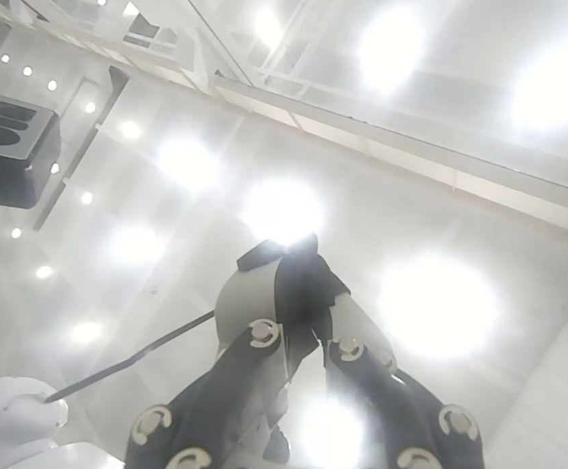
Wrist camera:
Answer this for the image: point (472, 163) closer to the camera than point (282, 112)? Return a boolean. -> True
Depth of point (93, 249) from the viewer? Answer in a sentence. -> By my estimate, point (93, 249) is 5.21 m from the camera.
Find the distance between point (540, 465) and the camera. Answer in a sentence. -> Looking through the camera, point (540, 465) is about 3.06 m away.
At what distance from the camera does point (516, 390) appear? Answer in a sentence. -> The distance between the lens and point (516, 390) is 3.30 m.
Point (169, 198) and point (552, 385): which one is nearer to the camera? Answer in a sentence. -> Depth-wise, of point (169, 198) and point (552, 385), the nearer is point (552, 385).
